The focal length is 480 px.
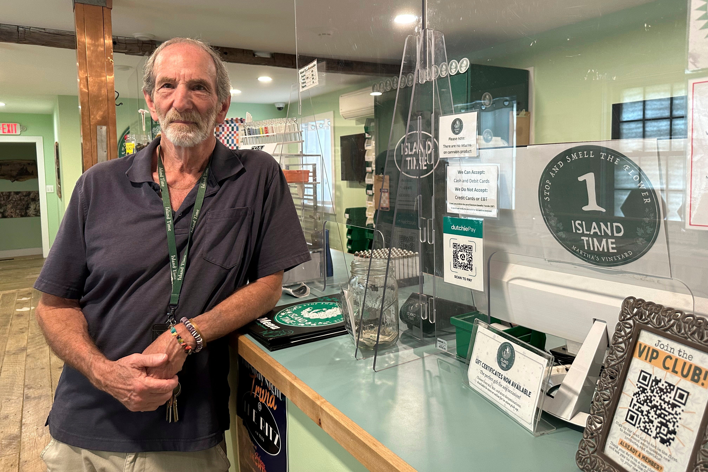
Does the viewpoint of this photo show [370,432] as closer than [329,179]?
Yes

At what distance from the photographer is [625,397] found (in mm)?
672

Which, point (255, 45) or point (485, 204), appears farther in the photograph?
point (255, 45)

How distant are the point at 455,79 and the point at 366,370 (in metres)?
0.70

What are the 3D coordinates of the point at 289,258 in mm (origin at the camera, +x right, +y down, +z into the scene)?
(-186, 64, 1388)

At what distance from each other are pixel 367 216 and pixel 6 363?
3.57 meters

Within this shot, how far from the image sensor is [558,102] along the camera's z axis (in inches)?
34.2

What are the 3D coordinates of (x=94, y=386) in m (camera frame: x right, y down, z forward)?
(-0.67, 0.39, 1.24)

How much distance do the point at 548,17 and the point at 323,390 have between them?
2.78ft

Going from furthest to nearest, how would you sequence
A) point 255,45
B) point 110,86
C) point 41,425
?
point 255,45
point 110,86
point 41,425

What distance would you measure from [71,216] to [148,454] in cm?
67

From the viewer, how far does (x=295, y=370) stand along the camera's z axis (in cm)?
114

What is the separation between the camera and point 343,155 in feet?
7.09

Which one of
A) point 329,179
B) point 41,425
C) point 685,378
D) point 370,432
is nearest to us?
point 685,378

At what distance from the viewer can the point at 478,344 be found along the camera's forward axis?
0.99 metres

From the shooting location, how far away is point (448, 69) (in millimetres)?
1108

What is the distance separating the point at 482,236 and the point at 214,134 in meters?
0.90

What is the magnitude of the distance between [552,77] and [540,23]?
10 cm

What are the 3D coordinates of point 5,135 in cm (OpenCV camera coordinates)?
(-673, -193, 927)

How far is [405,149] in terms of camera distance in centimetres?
121

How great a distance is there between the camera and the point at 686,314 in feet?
2.06

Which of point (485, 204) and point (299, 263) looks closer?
point (485, 204)

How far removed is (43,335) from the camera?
130 cm
